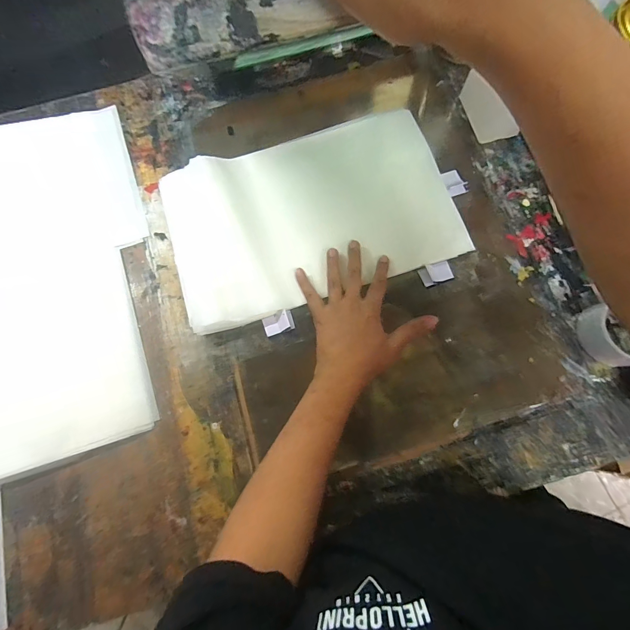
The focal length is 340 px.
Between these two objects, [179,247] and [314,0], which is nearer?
[314,0]

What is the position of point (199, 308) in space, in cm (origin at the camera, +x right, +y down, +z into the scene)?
(-14.6, -0.8, 43.3)

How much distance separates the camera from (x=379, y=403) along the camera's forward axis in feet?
1.88

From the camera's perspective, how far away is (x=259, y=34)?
0.18 meters

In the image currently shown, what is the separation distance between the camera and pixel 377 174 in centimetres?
50.6

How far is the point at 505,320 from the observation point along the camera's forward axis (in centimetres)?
45.3

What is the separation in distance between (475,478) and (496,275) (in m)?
0.26

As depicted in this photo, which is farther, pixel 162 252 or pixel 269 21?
pixel 162 252

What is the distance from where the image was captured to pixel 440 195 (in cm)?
49.1

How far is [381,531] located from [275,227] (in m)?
0.40

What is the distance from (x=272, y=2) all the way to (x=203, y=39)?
0.04m

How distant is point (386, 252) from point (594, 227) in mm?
292

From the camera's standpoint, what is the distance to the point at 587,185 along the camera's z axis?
0.18 meters

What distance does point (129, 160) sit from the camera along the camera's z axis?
53.4cm

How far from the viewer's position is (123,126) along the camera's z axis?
21.63 inches

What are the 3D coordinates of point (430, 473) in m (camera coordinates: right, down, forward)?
(0.139, 0.190, 0.412)

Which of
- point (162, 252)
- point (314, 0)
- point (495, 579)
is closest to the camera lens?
point (314, 0)

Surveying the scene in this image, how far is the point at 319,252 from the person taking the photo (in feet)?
1.57

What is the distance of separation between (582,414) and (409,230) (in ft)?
1.04

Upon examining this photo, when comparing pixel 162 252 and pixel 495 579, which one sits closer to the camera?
pixel 495 579

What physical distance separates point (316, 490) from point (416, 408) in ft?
0.84

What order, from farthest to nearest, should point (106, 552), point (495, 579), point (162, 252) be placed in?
point (162, 252)
point (106, 552)
point (495, 579)

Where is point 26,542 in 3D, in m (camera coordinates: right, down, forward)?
(-0.345, 0.273, 0.412)
